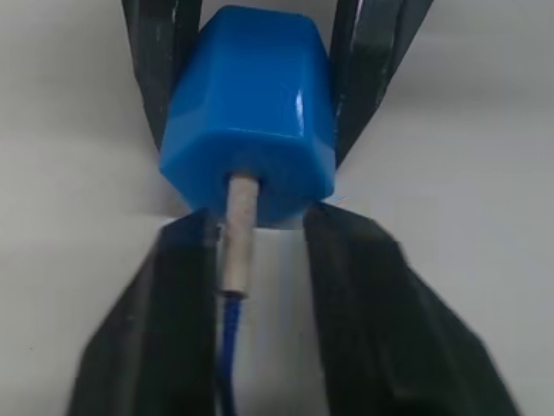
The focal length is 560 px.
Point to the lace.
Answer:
(237,244)

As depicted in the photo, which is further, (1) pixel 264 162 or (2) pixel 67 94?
(2) pixel 67 94

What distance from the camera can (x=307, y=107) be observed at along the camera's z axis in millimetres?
93

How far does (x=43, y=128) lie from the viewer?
118 mm

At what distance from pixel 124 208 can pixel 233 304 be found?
33 millimetres

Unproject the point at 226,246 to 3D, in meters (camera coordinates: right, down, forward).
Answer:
(-0.008, 0.006, 0.090)

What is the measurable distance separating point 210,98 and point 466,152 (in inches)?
2.40

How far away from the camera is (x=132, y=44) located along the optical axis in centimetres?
10.2

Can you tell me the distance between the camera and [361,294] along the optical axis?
73 mm

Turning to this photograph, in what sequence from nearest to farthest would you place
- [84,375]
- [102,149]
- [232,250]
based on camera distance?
[84,375] < [232,250] < [102,149]

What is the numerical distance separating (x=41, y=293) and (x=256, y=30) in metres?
0.063

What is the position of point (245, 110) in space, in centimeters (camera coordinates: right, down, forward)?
(-0.5, -1.6, 9.1)

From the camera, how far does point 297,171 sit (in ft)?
0.314

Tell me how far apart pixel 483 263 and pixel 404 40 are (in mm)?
45

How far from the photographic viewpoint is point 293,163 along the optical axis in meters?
0.094

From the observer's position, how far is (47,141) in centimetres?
11.6

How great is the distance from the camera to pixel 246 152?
0.092 m

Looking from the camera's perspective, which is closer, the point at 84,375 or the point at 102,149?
the point at 84,375
